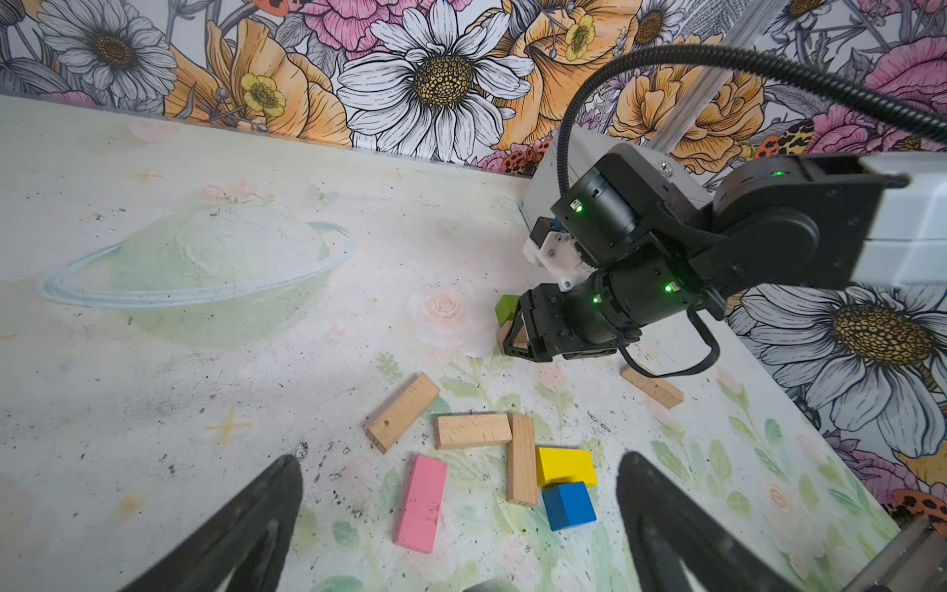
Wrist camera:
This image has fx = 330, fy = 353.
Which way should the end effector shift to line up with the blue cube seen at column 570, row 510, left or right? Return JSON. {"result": "right"}
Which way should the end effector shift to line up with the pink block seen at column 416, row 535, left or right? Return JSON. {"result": "left"}
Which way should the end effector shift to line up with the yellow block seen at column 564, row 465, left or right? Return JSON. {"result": "right"}
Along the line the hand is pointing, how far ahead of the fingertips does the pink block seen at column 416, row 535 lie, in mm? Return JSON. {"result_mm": 85}
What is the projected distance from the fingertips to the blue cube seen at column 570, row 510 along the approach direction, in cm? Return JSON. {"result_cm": 11.3}
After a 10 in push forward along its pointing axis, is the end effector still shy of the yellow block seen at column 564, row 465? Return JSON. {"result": false}
